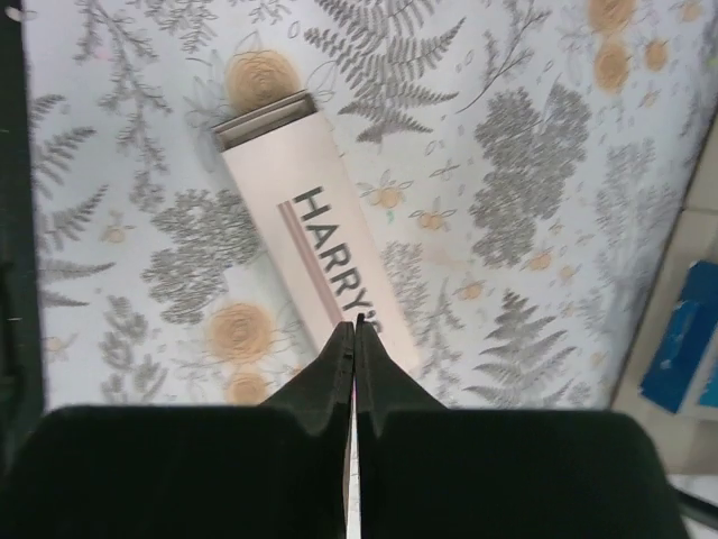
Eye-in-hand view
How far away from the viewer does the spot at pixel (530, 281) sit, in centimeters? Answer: Roughly 32.9 centimeters.
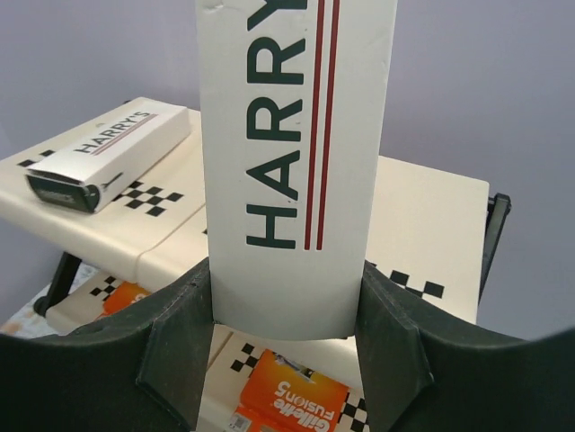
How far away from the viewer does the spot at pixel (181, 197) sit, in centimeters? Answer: Roughly 32.1 centimeters.
